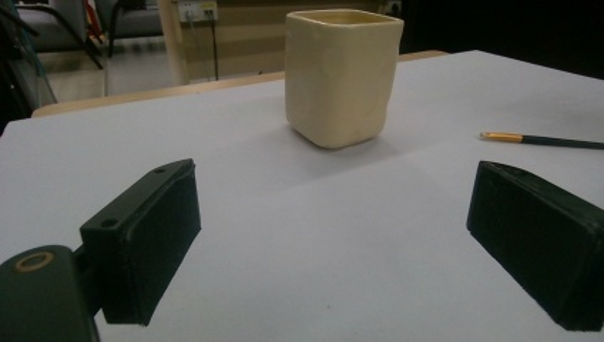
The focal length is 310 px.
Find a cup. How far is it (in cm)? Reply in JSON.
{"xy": [342, 42], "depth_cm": 23.7}
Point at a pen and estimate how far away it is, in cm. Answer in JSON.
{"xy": [492, 136], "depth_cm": 32.4}
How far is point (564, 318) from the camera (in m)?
0.068
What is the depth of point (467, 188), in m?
0.256
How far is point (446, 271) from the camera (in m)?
0.187
